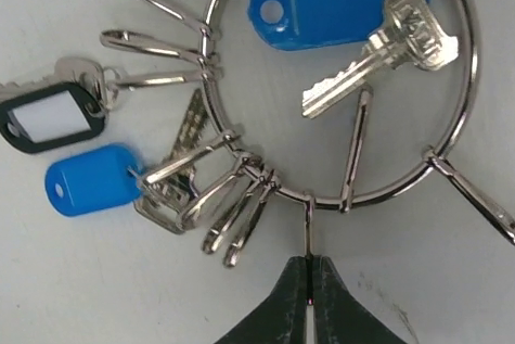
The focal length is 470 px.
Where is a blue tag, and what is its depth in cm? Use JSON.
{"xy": [89, 178], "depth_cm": 17.1}
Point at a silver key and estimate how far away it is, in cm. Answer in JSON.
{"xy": [411, 39], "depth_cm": 12.9}
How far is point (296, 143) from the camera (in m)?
0.152
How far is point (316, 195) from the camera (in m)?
0.155
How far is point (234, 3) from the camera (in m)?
0.145
